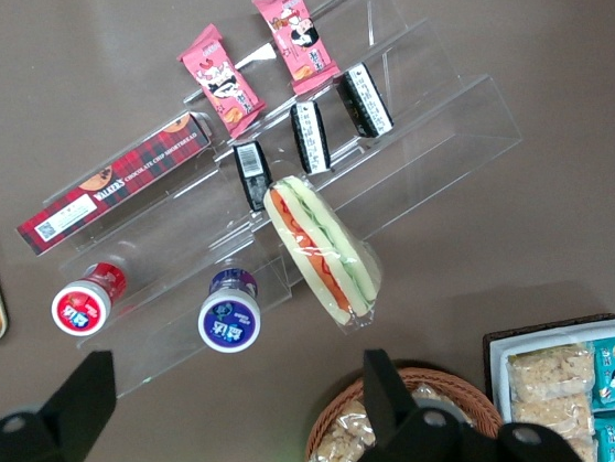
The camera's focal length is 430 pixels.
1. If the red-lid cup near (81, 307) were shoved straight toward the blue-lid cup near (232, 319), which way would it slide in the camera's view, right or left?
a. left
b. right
b.
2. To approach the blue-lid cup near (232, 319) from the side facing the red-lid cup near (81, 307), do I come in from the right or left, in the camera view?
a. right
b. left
b.
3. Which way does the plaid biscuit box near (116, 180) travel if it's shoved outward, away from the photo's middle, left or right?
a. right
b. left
b.
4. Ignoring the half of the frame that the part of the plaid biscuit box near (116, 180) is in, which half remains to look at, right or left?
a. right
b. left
a.
